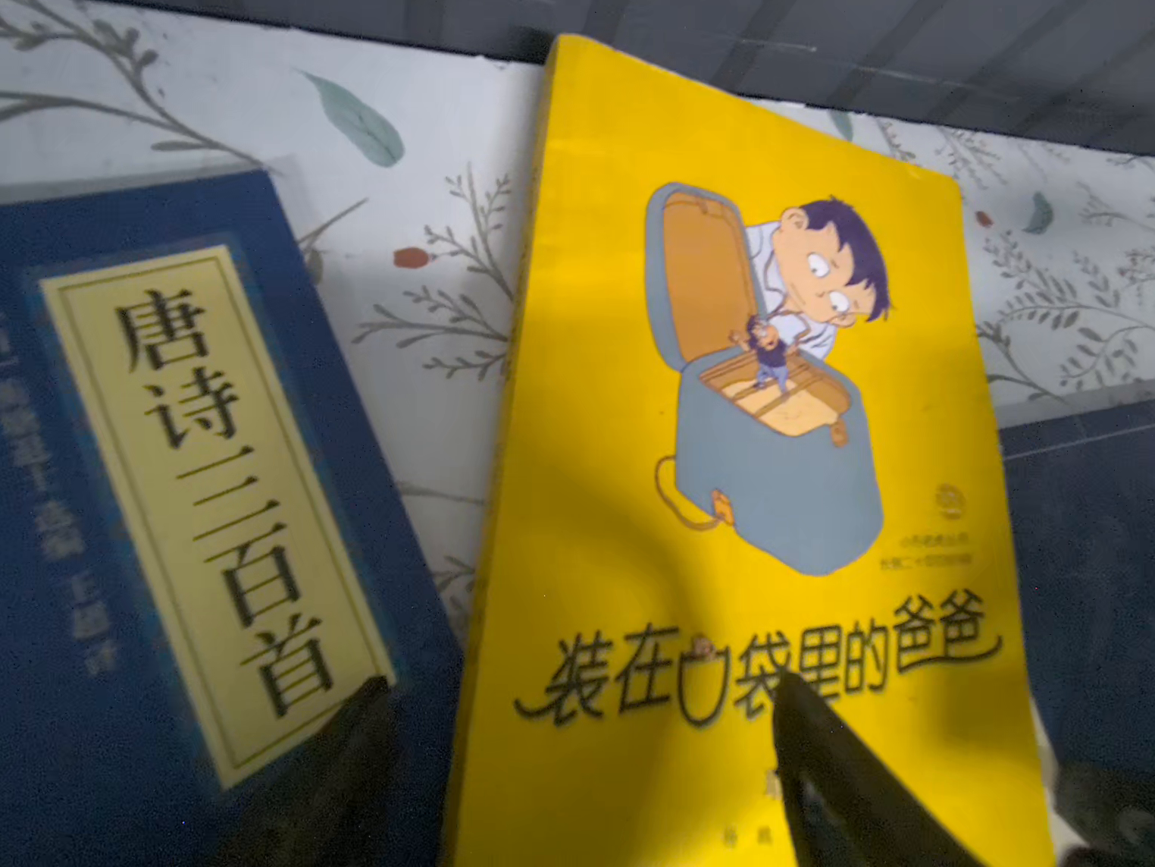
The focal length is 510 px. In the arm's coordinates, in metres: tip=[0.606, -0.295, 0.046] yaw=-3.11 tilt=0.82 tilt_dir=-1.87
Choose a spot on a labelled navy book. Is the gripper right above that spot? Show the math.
Labelled navy book: at (89, 509)
Going straight down, the gripper lands at: (576, 697)
Offset right in the picture ≈ -0.084 m
Offset up in the picture ≈ 0.031 m
Picture right, in the arm's axes = (cos(yaw), sin(yaw)) = (cos(-3.11), sin(-3.11)) = (-1.000, -0.032)
Picture up, in the arm's axes = (-sin(yaw), cos(yaw)) = (0.032, -1.000)
Move = offset right * picture right + offset up * picture up = -0.084 * (-1.000, -0.032) + 0.031 * (0.032, -1.000) = (0.085, -0.028) m
Target = tip + move = (0.606, -0.295) + (0.085, -0.028) = (0.691, -0.323) m
Distance to move = sqrt(0.085^2 + (-0.028)^2) = 0.089 m
Lined up (within 0.02 m)? 0.089 >= 0.02, so no
